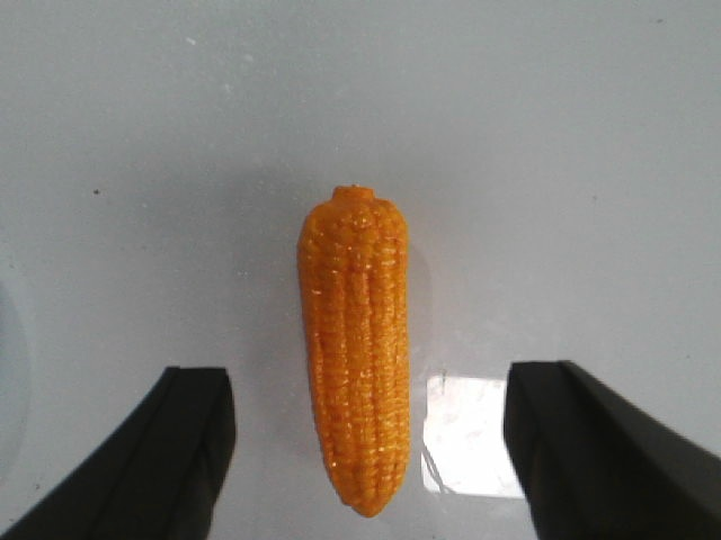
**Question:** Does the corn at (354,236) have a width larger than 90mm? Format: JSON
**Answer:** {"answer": false}

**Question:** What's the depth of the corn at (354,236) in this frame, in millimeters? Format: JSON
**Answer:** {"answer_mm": 212}

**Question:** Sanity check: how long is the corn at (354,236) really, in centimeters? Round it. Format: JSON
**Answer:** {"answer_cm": 13}

